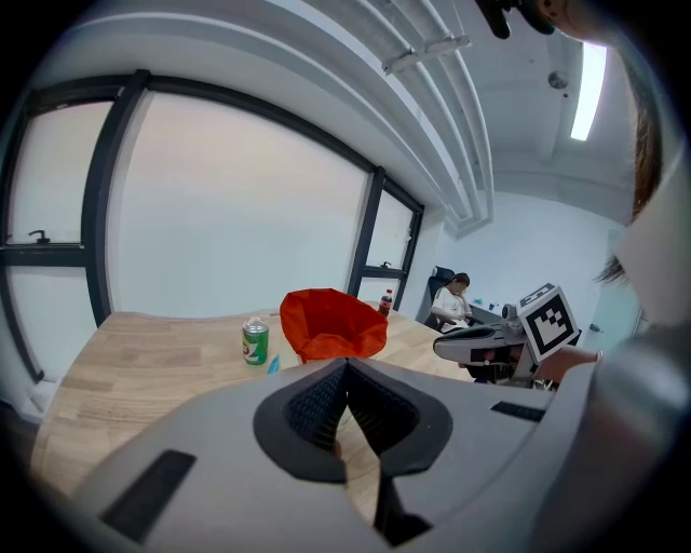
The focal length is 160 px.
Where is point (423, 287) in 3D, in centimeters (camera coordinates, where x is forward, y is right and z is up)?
(185.1, 96.1, -10.7)

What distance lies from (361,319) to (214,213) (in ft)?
2.873

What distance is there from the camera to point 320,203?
40.97 inches

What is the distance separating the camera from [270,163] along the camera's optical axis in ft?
2.503

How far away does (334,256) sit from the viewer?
124.7cm

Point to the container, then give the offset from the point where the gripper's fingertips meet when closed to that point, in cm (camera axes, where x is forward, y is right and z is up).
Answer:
(330, 321), offset (23.8, -3.6, -3.9)

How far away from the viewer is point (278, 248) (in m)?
0.949

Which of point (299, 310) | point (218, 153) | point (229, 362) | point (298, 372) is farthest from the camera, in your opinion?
point (218, 153)

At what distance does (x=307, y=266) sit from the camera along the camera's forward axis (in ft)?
3.666

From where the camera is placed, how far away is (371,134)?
2.635 ft

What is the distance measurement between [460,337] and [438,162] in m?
1.605

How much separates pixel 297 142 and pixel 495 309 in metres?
2.635

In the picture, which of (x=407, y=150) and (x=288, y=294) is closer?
(x=288, y=294)

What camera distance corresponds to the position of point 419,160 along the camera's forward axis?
1089mm

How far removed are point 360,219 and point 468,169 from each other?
108.6cm

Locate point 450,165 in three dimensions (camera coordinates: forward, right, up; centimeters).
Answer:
(112.5, 94.7, 100.7)

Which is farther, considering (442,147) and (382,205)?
(382,205)

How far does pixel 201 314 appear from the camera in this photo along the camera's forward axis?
74.0cm
